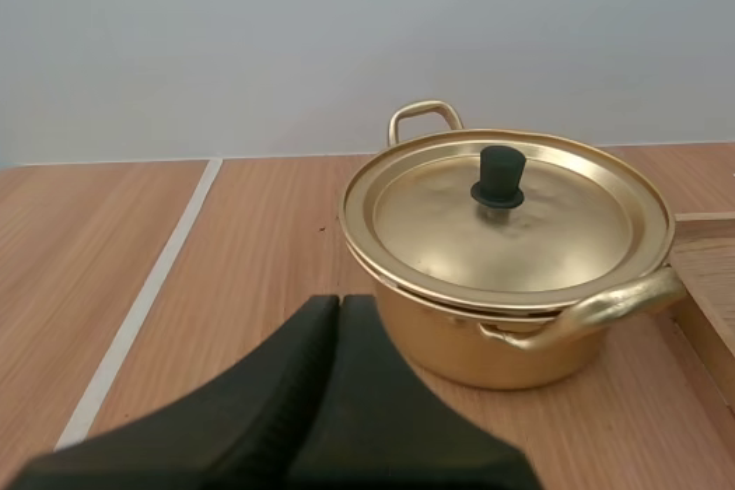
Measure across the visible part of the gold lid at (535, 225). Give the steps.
Real span ≈ 16.3 cm
Edges: (341, 204), (671, 240)
Apparent span = √((671 - 341)² + (240 - 204)²) = 332 px
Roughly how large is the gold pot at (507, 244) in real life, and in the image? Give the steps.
Real span ≈ 15.9 cm
Edges: (340, 208), (663, 306)
Apparent span = √((663 - 340)² + (306 - 208)²) = 338 px
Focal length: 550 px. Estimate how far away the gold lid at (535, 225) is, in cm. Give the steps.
Distance from the camera = focal length · real span / apparent span = 550 · 16.3 / 332 = 27.0 cm
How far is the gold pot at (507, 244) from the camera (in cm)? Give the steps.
Distance from the camera = focal length · real span / apparent span = 550 · 15.9 / 338 = 25.9 cm
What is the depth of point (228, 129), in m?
0.480
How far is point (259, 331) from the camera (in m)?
0.309
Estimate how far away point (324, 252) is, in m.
0.373
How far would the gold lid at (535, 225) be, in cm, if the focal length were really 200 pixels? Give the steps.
Distance from the camera = focal length · real span / apparent span = 200 · 16.3 / 332 = 9.8 cm
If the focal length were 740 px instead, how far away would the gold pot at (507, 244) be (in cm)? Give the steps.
Distance from the camera = focal length · real span / apparent span = 740 · 15.9 / 338 = 34.8 cm
